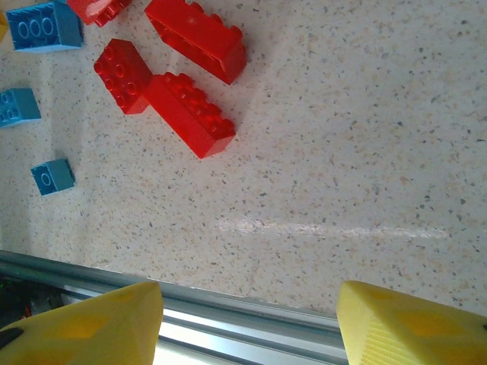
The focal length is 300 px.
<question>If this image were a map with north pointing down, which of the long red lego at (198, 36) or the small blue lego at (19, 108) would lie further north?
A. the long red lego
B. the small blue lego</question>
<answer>B</answer>
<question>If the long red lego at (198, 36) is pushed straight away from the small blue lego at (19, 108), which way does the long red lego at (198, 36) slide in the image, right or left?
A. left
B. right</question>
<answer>B</answer>
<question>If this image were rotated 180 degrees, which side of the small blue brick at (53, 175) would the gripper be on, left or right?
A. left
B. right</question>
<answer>A</answer>
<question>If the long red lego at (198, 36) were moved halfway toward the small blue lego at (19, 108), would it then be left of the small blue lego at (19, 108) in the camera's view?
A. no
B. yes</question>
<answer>A</answer>
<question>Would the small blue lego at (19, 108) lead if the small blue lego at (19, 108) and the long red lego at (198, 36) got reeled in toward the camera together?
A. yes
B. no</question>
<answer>B</answer>
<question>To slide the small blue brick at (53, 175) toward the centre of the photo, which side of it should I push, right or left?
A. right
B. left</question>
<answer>B</answer>
